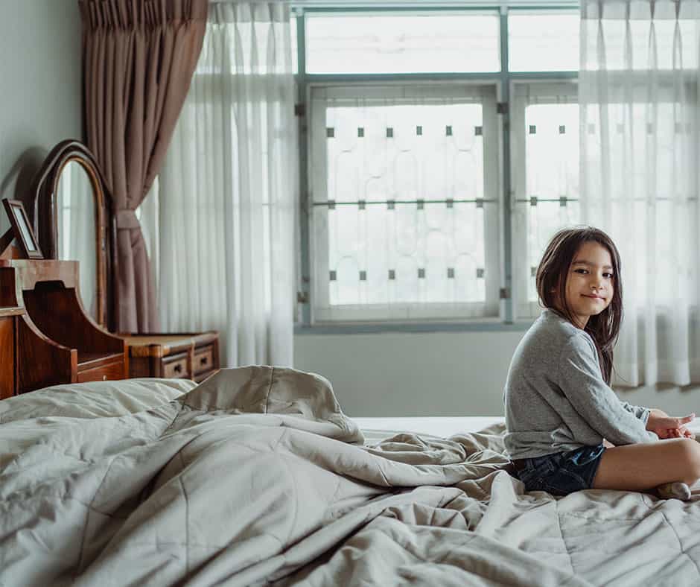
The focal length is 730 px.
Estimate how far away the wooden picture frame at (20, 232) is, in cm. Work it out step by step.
Edges: (10, 199), (34, 259)
Physical size ≈ 22.5 cm
Size in pixels = √((34 - 10)² + (259 - 199)²) = 65 px
Depth = focal length × physical size / size in pixels = 730 × 22.5 / 65 = 252.7 cm
